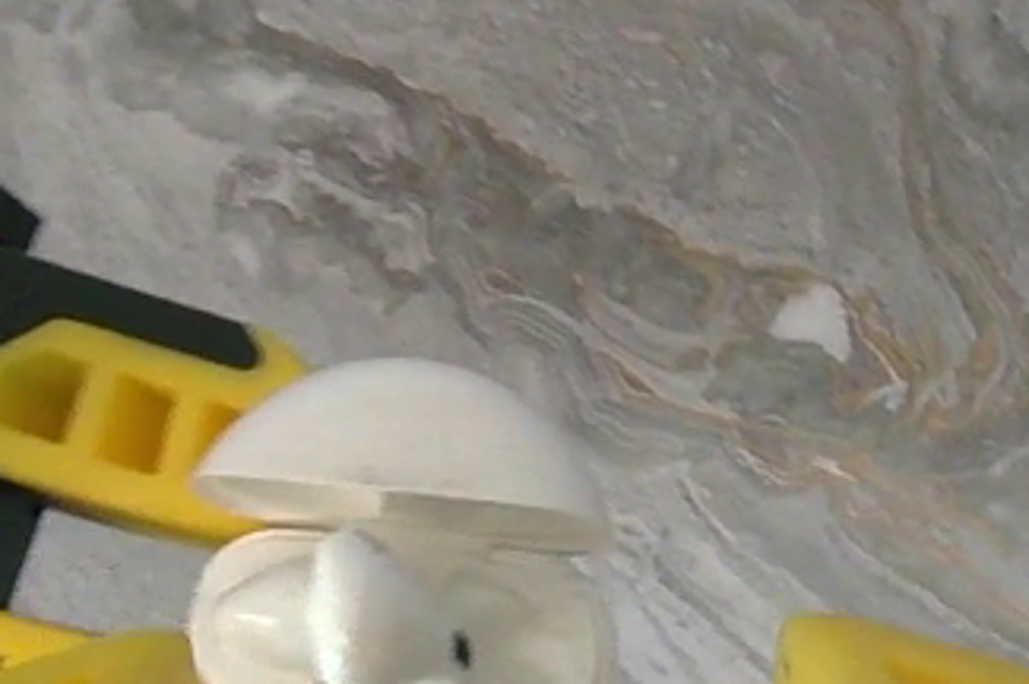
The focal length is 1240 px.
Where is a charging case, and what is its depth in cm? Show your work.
Position in the image: (429, 457)
Edge pixels: (233, 543), (577, 559)
Size in pixels = sqrt((577 - 233)^2 + (559 - 543)^2) = 344 px
Real size: about 4.1 cm
Depth = focal length * real size / size in pixels = 1240 * 4.1 / 344 = 14.8 cm
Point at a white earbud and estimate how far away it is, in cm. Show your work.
Position in the image: (381, 631)
Edge pixels: (308, 610), (467, 636)
Size in pixels = sqrt((467 - 308)^2 + (636 - 610)^2) = 161 px
Real size: about 1.8 cm
Depth = focal length * real size / size in pixels = 1240 * 1.8 / 161 = 13.9 cm
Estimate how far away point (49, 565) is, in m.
0.424
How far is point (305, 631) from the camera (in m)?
0.138
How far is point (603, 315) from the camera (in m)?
0.347
